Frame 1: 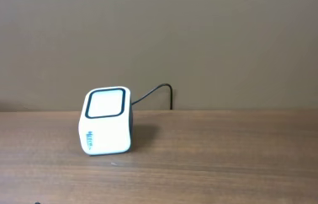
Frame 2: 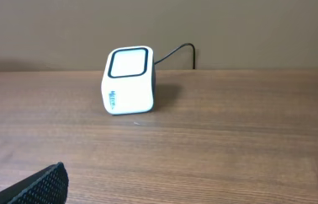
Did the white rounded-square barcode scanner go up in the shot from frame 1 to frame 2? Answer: yes
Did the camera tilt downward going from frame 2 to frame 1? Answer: no
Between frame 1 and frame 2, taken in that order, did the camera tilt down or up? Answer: down
